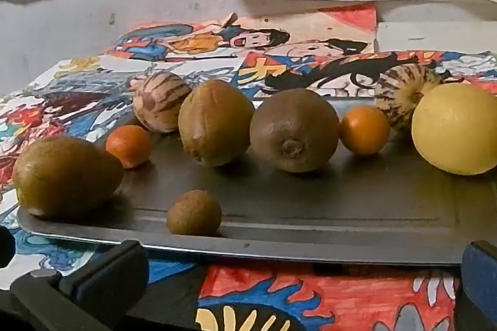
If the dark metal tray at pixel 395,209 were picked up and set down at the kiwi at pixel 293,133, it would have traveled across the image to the left.
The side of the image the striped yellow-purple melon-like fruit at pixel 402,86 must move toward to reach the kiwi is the left.
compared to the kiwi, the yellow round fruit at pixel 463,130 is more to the right in this shot.
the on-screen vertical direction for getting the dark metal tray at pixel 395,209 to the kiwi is up
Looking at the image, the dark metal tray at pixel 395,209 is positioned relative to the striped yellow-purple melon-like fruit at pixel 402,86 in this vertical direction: down.
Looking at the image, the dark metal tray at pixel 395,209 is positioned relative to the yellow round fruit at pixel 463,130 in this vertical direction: down.
